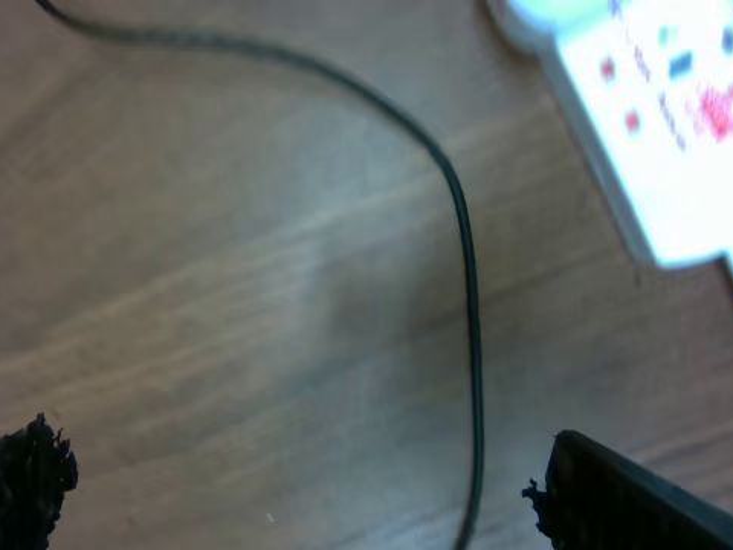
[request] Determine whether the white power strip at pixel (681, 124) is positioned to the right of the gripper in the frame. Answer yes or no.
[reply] yes
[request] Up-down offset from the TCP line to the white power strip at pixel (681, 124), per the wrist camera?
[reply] 2 inches up
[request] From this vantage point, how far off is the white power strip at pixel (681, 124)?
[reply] roughly 7 inches
